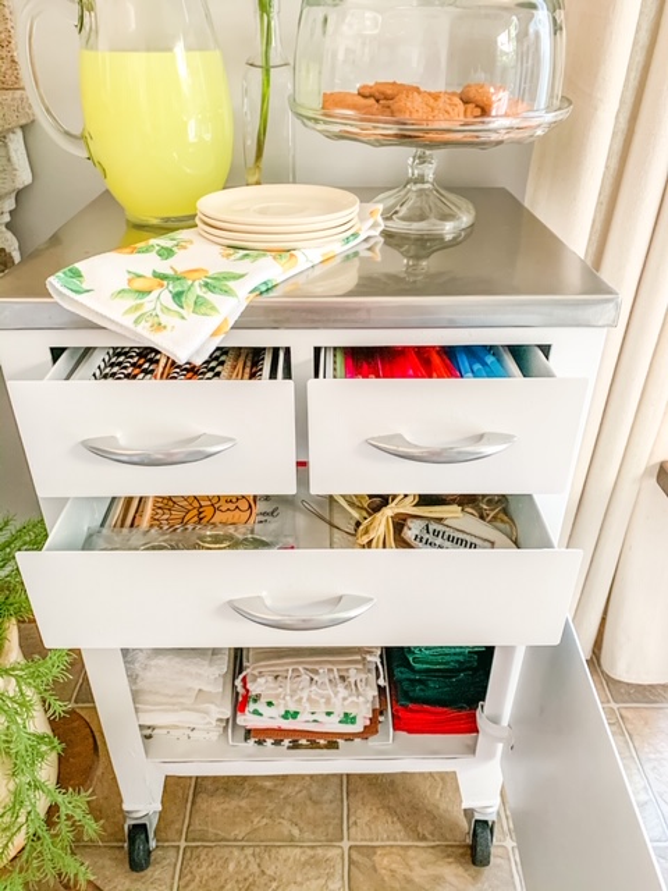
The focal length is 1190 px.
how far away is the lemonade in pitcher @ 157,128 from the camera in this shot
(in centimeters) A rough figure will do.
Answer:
122cm or so.
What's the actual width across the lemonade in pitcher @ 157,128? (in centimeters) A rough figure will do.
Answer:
roughly 15cm
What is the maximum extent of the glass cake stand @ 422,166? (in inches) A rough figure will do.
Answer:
Approximately 11in.
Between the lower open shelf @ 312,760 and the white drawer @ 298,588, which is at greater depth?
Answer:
The lower open shelf is deeper.
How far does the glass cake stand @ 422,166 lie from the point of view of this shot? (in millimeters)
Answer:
About 1291mm.
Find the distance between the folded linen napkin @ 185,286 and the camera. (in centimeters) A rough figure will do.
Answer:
About 109cm.
